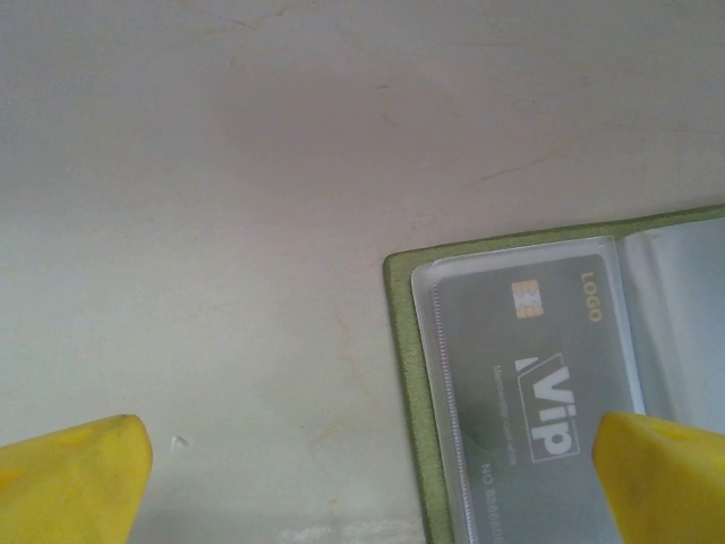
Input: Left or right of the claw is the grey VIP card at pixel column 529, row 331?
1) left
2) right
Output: 2
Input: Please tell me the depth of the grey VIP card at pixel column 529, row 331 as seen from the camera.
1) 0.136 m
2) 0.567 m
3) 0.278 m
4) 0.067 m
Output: 1
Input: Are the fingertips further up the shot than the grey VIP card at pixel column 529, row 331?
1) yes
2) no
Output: 2
